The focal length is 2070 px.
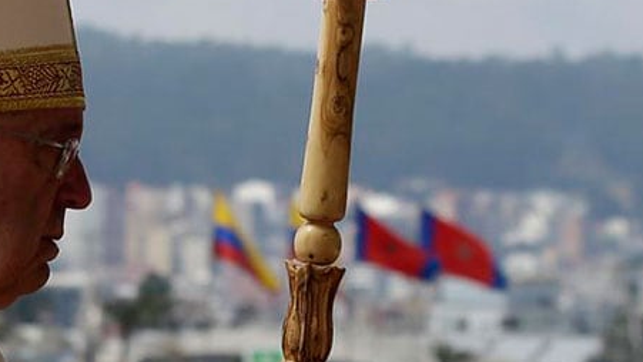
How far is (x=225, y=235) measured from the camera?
3416cm

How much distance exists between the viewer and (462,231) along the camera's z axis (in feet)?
103

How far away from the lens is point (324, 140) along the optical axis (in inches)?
89.8

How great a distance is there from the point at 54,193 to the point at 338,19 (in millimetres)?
390

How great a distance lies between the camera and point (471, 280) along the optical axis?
30744 mm

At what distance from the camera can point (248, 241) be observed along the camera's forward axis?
1424 inches

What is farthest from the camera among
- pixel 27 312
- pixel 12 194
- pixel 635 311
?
pixel 635 311

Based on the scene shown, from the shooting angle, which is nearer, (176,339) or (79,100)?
(79,100)

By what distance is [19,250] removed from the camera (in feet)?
6.86

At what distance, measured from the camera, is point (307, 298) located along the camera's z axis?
2.25 metres

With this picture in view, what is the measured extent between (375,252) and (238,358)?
40964mm

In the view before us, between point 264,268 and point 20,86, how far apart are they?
3316 cm

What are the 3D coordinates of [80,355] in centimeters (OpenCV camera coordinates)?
(-575, 416, 4917)

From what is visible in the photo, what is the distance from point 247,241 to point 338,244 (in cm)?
3348

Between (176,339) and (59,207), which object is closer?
(59,207)

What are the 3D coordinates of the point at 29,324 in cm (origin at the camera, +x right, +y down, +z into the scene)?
(-997, 489, 7036)

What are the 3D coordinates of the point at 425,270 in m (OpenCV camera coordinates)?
(1.50, 1.28, 29.77)

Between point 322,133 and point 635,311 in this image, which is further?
point 635,311

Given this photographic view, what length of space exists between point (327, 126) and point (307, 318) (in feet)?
0.70

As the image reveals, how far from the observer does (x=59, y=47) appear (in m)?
2.25

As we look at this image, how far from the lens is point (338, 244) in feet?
7.39

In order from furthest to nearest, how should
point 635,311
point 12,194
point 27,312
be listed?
point 635,311 > point 27,312 > point 12,194

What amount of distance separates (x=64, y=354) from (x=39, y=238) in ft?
217
